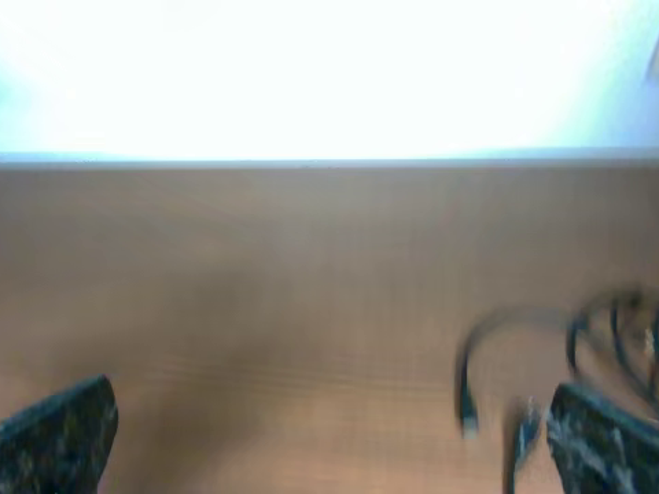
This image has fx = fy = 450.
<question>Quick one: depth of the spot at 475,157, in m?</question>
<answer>About 0.703 m</answer>
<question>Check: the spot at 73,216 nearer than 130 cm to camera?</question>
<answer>Yep</answer>
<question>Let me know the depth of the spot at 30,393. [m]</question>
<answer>About 0.458 m</answer>
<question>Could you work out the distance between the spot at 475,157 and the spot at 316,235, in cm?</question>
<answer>About 29.8 cm</answer>
